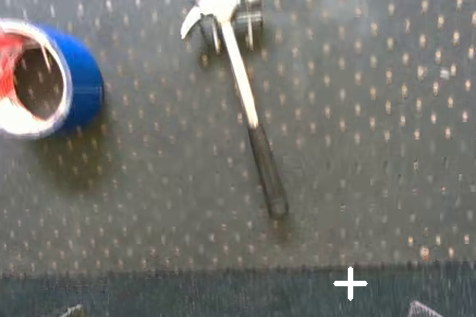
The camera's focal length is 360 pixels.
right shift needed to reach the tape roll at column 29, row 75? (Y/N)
N
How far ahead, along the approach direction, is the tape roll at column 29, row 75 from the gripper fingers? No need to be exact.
10 in
